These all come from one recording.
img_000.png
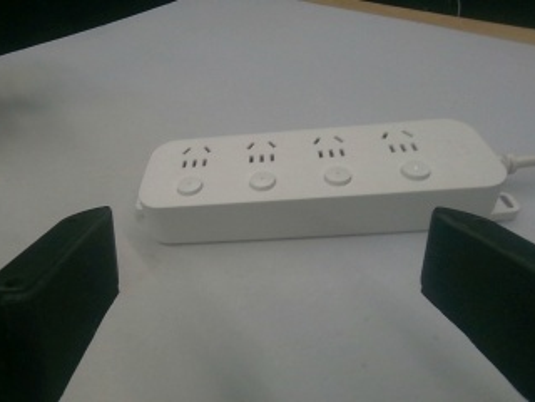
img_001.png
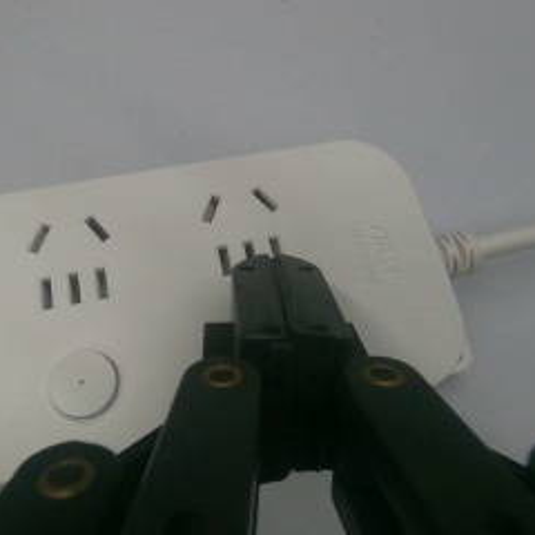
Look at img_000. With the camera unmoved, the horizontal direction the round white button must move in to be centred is left.
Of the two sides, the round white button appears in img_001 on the left.
